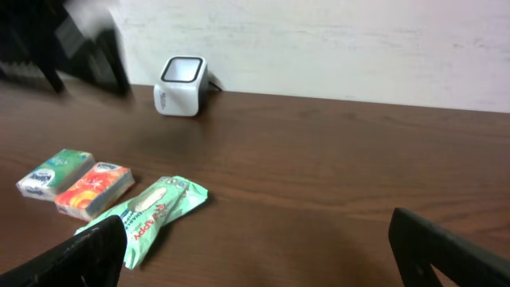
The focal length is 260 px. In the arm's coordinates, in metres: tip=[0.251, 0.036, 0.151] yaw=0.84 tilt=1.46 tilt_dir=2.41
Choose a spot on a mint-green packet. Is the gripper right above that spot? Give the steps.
Mint-green packet: pixel (174, 195)
Spot straight below the gripper: below the image
Error right in the image ≈ -0.089 m
Error up in the image ≈ 0.156 m
Image right, in the arm's axes = (cos(yaw), sin(yaw)) = (cos(0.84), sin(0.84)) = (0.667, 0.745)
Image up, in the arm's axes = (-sin(yaw), cos(yaw)) = (-0.745, 0.667)
Move = error right · image right + error up · image up = -0.089 · (0.667, 0.745) + 0.156 · (-0.745, 0.667) = (-0.176, 0.038) m
Target = tip + move = (0.251, 0.036) + (-0.176, 0.038) = (0.075, 0.074) m
Distance to move = √((-0.176)² + 0.038²) = 0.180 m
Lined up (within 0.02 m)? 0.180 ≥ 0.02, so no
